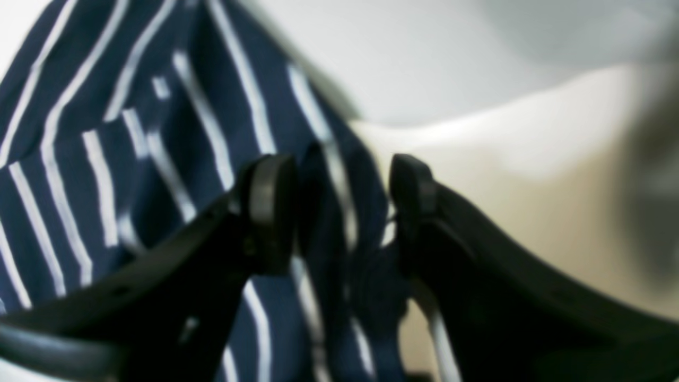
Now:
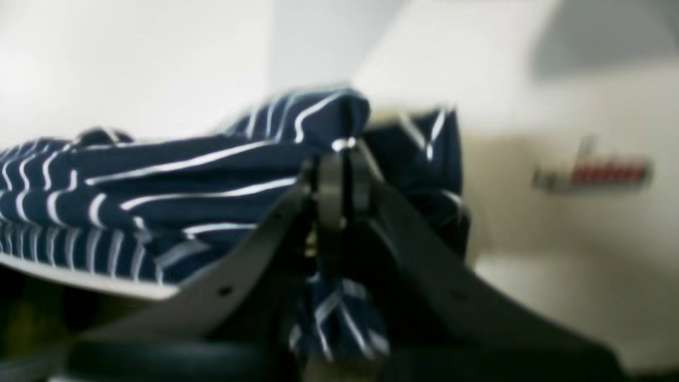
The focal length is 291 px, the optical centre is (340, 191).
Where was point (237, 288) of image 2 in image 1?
on the gripper
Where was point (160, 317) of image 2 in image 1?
on the gripper
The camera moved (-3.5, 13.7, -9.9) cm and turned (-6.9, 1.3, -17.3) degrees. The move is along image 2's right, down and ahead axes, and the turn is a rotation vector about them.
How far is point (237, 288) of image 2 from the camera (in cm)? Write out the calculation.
Match in image 1: it moves with the camera, so can't triangulate
Depth ≈ 5.9 cm
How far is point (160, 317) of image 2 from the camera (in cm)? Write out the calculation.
Match in image 1: it moves with the camera, so can't triangulate
Depth ≈ 5.2 cm
